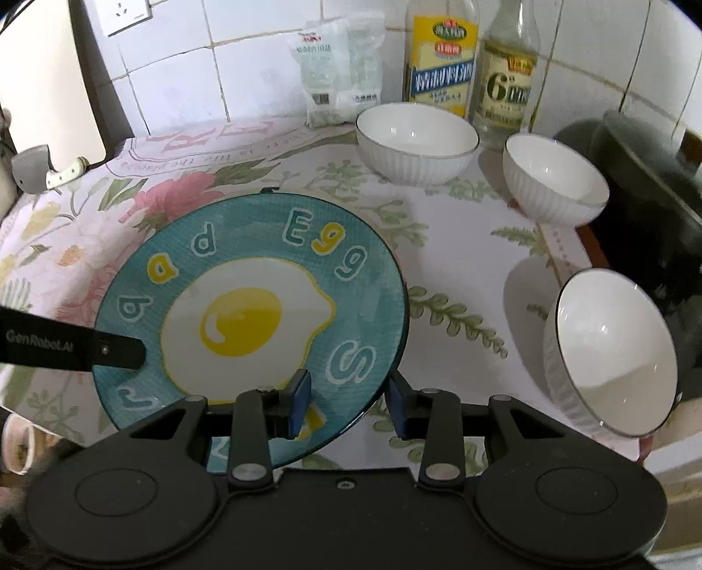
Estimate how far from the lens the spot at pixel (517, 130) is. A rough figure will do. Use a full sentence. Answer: The spot at pixel (517, 130) has a depth from the camera of 0.34 metres.
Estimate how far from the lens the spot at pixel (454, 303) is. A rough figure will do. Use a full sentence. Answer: The spot at pixel (454, 303) has a depth from the camera of 0.23 metres.
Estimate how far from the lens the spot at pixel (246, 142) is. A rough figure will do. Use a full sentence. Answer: The spot at pixel (246, 142) has a depth from the camera of 0.37 metres.
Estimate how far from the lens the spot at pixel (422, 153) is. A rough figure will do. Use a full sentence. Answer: The spot at pixel (422, 153) has a depth from the camera of 0.31 metres.
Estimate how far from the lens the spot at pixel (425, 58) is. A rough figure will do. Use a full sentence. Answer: The spot at pixel (425, 58) has a depth from the camera of 0.28 metres.
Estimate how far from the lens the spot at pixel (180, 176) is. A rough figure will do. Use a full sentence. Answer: The spot at pixel (180, 176) has a depth from the camera of 0.34 metres.
